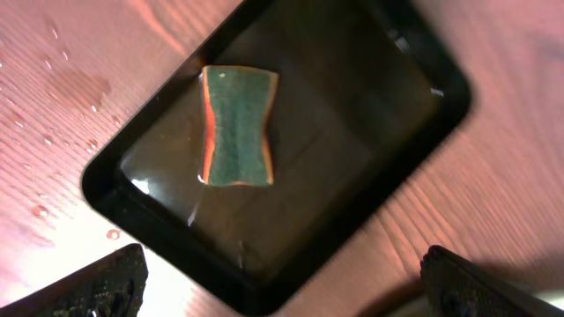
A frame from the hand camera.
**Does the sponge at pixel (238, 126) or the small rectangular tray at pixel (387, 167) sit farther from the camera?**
The small rectangular tray

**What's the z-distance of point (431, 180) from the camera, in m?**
0.286 metres

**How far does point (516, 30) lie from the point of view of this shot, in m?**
0.269 metres

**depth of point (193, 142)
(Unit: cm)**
23.7 centimetres

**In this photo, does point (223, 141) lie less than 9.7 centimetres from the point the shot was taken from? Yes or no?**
No

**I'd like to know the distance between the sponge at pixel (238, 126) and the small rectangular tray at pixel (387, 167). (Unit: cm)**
14.7 centimetres

